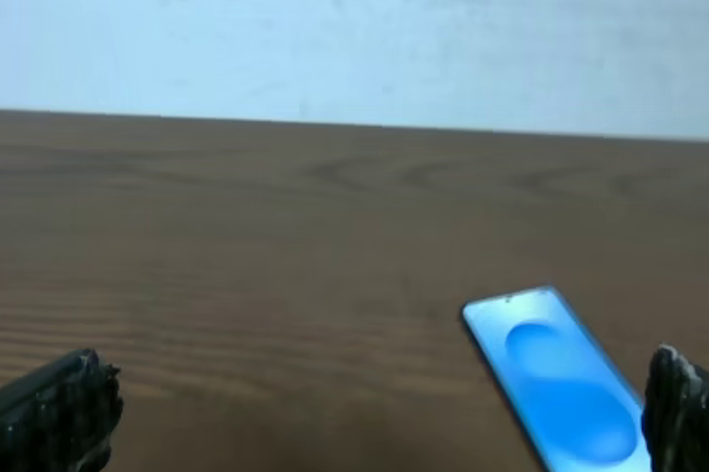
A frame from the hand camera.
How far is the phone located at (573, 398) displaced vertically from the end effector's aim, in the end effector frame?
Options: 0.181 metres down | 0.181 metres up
0.181 metres down
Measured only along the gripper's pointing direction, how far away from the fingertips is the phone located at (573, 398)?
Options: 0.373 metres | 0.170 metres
0.170 metres
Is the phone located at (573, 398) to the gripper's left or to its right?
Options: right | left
right
